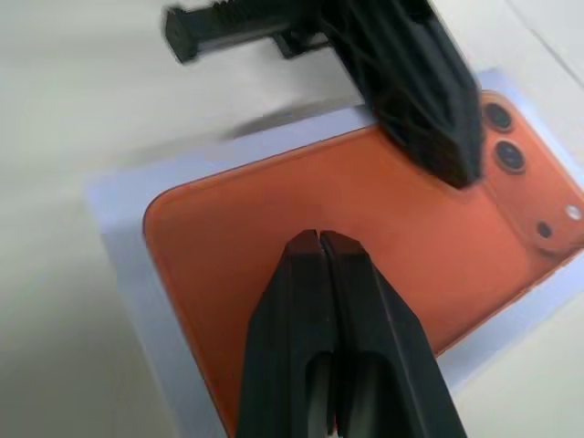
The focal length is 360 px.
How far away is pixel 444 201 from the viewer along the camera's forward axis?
0.121 metres

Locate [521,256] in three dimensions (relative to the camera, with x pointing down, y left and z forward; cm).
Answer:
(1.3, -7.9, 12.1)

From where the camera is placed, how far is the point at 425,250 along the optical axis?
0.111 m

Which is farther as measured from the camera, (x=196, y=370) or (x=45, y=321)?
(x=45, y=321)

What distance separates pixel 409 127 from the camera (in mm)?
125

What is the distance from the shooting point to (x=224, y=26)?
111 mm

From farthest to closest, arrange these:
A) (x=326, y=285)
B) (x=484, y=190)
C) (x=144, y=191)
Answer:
(x=484, y=190) → (x=144, y=191) → (x=326, y=285)

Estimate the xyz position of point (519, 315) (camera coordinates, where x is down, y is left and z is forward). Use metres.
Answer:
(0.031, -0.075, 0.115)

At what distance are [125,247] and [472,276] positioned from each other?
10.1cm

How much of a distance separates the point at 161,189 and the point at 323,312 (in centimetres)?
5.9

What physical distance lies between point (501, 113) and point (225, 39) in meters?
0.119

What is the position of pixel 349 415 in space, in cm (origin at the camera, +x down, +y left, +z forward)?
(3.5, -1.1, 6.4)

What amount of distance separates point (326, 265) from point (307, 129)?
60 mm

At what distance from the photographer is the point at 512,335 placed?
0.368 feet

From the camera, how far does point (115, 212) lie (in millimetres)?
94

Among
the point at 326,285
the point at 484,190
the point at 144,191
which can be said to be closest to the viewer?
the point at 326,285

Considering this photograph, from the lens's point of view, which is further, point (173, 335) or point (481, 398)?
point (481, 398)

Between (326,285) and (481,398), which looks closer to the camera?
(326,285)

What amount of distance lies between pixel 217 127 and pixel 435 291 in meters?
0.100

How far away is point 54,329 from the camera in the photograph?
4.14 inches

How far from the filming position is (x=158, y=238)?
91 millimetres

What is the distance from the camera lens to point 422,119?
118mm

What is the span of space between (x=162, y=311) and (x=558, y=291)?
0.131 metres
